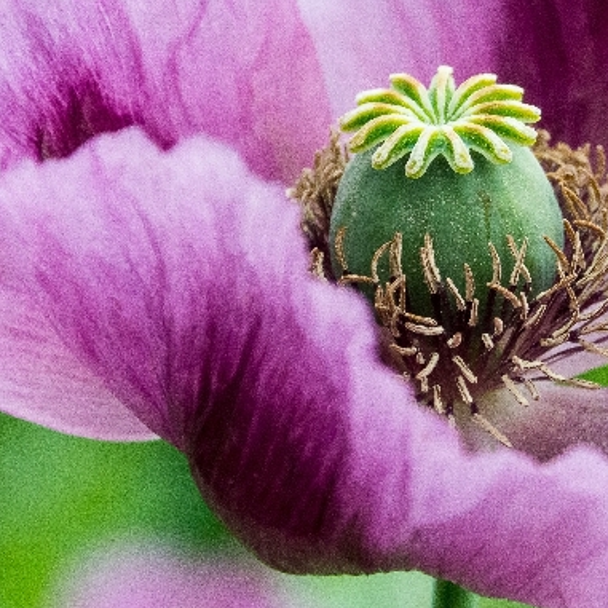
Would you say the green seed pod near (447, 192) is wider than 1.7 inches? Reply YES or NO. NO
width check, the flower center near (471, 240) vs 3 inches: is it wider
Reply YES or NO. NO
